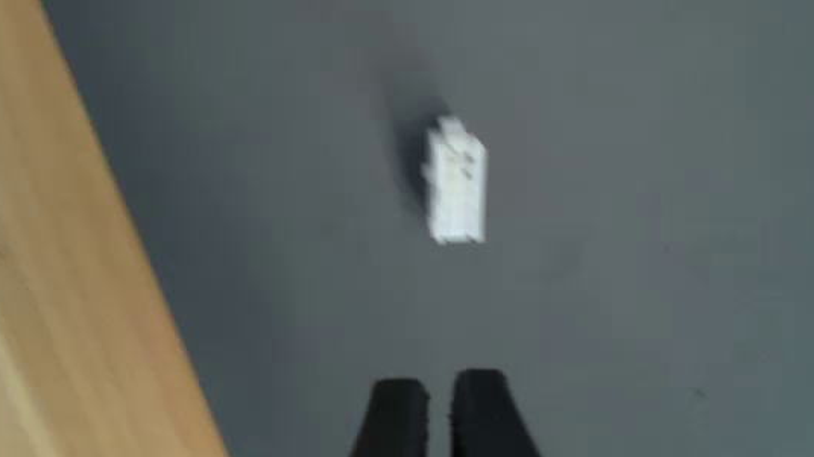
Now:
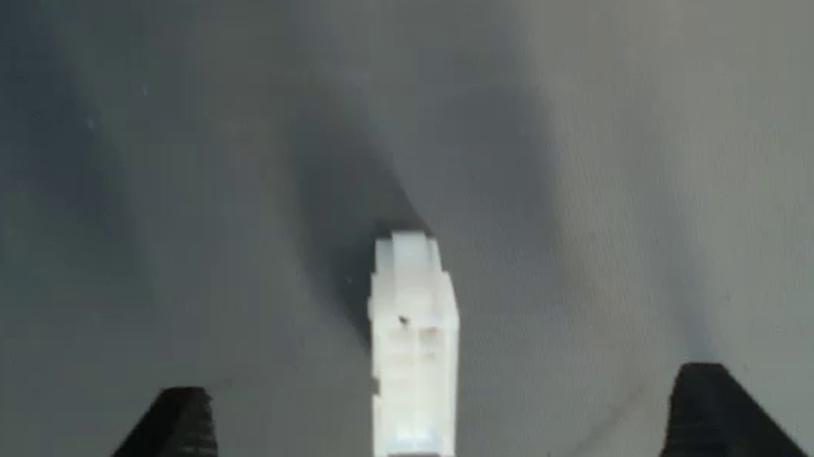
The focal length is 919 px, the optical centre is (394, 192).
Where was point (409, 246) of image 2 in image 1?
[449, 122]
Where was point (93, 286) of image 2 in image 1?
[256, 161]
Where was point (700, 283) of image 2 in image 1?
[623, 151]
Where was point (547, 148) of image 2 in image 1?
[527, 64]
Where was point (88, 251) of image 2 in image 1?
[255, 137]
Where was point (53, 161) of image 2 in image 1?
[239, 79]
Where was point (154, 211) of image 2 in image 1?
[295, 110]
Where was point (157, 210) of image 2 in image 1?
[297, 109]
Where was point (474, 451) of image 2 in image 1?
[490, 275]
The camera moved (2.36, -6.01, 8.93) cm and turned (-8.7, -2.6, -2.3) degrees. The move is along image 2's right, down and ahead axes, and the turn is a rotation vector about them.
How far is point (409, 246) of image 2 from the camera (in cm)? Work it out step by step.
In image 1: (449, 122)
Lens distortion: small
Without the rotation = (449, 122) rotated by (8.7, 2.6, 2.3) degrees = (499, -18)
Shift in y = -18 − 246 = -264 px
Pixels from centre = -18 − 192 = -210 px
Depth = (focal length × move down − pixels from centre × move ahead) ÷ shift = (919 × (-6.01) − (-210) × 8.93) ÷ (-264) = (-5523.19 − (-1875.3)) ÷ (-264) = -3647.89 ÷ (-264) = 13.8 cm
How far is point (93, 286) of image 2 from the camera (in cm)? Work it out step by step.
In image 1: (256, 161)
Lens distortion: small
Without the rotation = (256, 161) rotated by (8.7, 2.6, 2.3) degrees = (301, 15)
Shift in y = 15 − 286 = -271 px
Pixels from centre = 15 − 192 = -177 px
Depth = (focal length × move down − pixels from centre × move ahead) ÷ shift = (919 × (-6.01) − (-177) × 8.93) ÷ (-271) = (-5523.19 − (-1580.61)) ÷ (-271) = -3942.58 ÷ (-271) = 14.5 cm
